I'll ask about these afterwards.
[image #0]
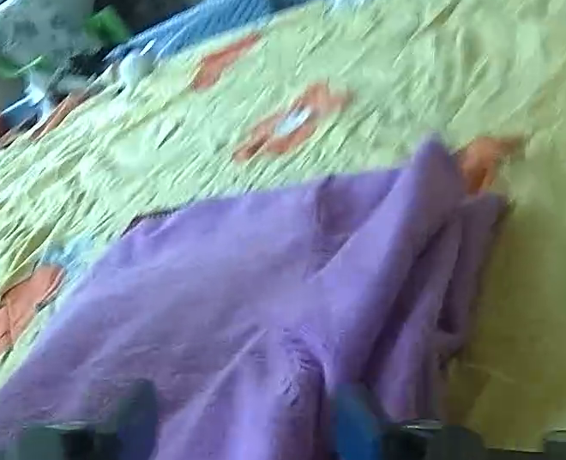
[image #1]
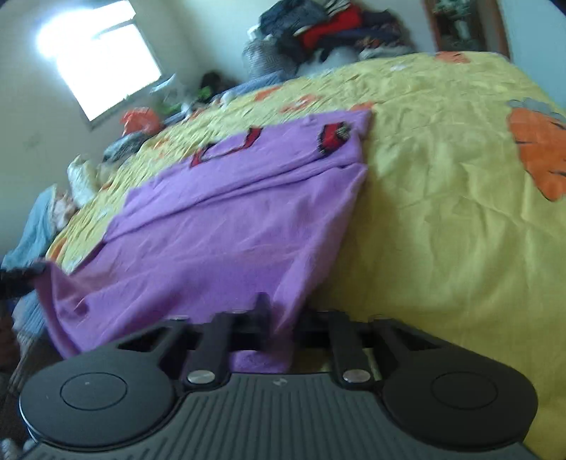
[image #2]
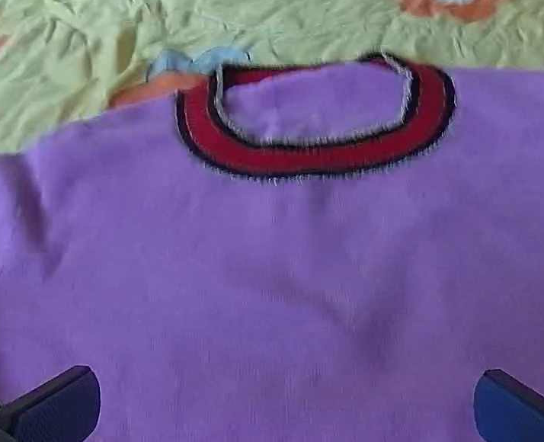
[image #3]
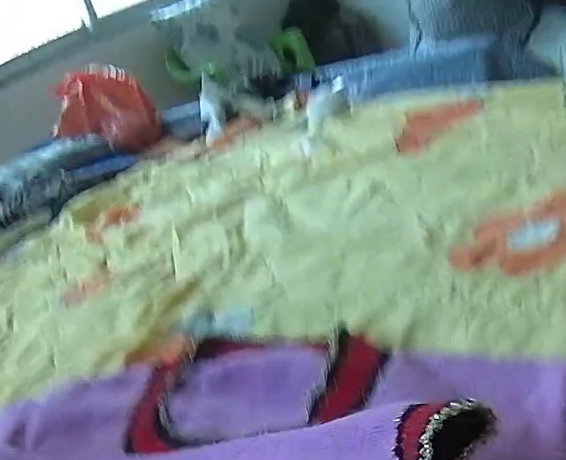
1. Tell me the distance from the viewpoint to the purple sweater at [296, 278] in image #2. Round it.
Estimated at 25 cm.
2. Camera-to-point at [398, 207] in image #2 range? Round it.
It's about 27 cm away.
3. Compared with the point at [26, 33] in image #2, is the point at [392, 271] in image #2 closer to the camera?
yes
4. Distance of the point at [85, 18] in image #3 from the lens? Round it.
258 cm, roughly.
